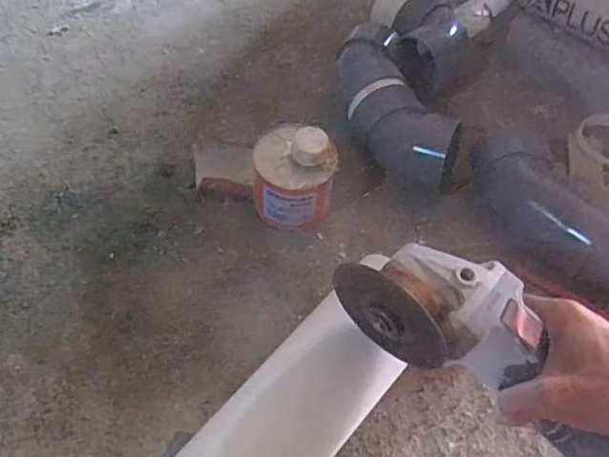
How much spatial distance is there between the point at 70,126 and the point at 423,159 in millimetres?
522

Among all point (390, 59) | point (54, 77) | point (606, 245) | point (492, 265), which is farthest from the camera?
point (54, 77)

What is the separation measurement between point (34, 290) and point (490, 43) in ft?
2.545

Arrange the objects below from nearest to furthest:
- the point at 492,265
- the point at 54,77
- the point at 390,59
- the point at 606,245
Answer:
the point at 492,265 → the point at 606,245 → the point at 390,59 → the point at 54,77

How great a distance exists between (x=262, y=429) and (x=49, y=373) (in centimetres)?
33.2

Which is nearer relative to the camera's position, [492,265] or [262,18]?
[492,265]

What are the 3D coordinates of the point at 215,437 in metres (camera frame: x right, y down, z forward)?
(-0.063, 0.147, 0.400)

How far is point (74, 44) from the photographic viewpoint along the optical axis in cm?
97.7

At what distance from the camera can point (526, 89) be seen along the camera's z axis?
913 millimetres

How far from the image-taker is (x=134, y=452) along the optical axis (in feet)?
1.886

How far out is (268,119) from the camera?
85.1 centimetres

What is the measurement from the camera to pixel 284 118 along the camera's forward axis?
2.770 ft

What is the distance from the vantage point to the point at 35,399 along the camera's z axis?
60.6 cm

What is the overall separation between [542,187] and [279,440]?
1.505ft

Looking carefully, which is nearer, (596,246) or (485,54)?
(596,246)

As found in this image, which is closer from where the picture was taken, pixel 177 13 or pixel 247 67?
pixel 247 67

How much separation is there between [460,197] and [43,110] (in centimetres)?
63.6

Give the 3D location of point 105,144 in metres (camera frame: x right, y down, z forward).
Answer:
(-0.289, -0.121, 0.824)

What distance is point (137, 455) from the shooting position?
57.4 centimetres

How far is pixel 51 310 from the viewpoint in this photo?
2.201 ft

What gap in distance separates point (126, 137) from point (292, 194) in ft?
1.017

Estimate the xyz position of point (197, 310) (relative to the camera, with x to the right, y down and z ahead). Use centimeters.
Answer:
(-12.6, 9.6, 66.7)

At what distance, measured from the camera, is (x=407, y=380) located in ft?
2.010
